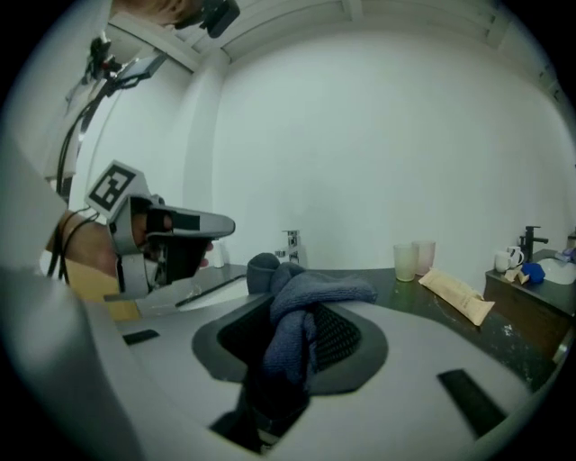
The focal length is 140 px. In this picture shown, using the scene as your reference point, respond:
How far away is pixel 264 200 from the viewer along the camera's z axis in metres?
0.652

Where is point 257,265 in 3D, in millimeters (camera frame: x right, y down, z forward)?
(-27, 34, 118)

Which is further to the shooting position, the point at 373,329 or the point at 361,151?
the point at 361,151

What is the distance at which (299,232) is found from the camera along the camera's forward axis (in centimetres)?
54.4

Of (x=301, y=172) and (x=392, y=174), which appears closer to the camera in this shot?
(x=392, y=174)

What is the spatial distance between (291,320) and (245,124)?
972 millimetres

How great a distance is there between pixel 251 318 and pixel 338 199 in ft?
1.727

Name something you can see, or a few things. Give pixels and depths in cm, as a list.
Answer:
- faucet [291, 245]: 50.4 cm
- cloth [301, 310]: 8.8 cm

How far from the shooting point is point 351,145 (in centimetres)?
48.9

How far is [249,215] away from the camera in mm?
688

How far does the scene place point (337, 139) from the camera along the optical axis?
509 mm

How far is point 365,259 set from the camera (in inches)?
18.85

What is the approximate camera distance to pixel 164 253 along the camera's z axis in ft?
0.446

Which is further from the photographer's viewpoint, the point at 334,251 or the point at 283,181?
the point at 283,181

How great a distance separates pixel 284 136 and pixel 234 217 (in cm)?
50.6

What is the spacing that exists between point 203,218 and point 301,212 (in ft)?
1.513

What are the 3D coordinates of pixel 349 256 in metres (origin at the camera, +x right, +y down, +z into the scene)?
(0.242, 0.114, 0.504)

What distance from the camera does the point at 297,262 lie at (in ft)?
1.672
